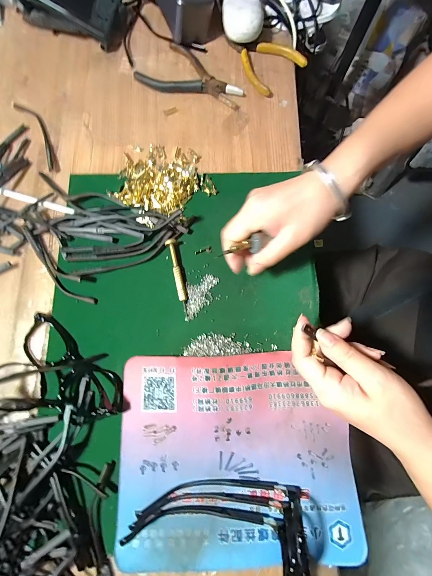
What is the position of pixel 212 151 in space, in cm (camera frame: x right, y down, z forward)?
(-0.4, -18.7, 33.8)

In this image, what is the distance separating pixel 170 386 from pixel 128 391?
0.05 metres

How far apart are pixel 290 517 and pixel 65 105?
0.57 metres

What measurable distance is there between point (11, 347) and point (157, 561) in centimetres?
26.9

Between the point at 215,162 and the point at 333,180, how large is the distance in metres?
0.18

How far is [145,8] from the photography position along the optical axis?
0.39 m

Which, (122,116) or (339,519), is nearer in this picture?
(339,519)

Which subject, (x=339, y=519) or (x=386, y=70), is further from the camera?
(x=386, y=70)

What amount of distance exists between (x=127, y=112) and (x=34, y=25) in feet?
0.73

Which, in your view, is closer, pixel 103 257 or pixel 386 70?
pixel 103 257

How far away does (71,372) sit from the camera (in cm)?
27.1

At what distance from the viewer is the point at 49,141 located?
349 millimetres

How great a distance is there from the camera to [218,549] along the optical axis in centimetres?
24.0

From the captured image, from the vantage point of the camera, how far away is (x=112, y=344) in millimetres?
290

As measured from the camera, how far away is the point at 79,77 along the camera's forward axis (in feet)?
1.20

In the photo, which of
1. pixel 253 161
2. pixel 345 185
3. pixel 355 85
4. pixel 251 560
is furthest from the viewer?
pixel 355 85

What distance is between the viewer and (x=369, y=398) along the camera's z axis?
0.18 meters

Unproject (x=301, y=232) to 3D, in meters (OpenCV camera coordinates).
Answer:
(0.073, -0.047, 0.211)

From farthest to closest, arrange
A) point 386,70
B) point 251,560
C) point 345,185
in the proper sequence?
1. point 386,70
2. point 251,560
3. point 345,185

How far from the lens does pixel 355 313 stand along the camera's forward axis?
1.191ft

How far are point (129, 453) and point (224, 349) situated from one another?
0.490 feet

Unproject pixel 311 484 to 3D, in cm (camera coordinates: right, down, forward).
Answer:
(9.7, 19.9, 25.0)

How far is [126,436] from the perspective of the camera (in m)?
0.27
